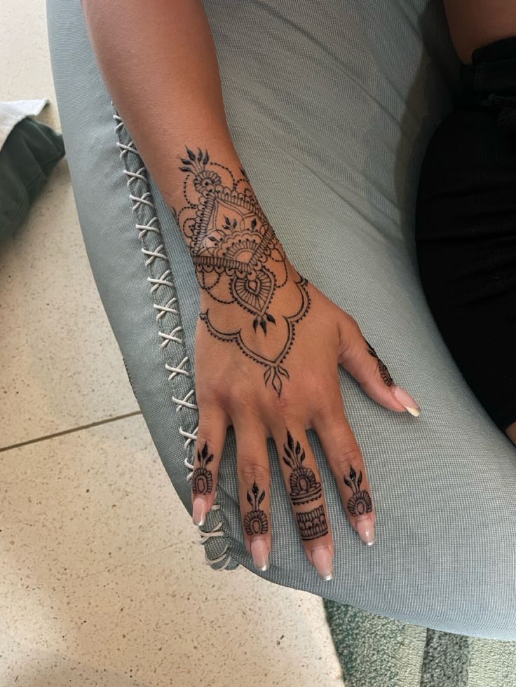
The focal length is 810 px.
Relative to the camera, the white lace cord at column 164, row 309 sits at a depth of 41.5 cm.
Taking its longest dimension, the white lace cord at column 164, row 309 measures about 25.0 cm.
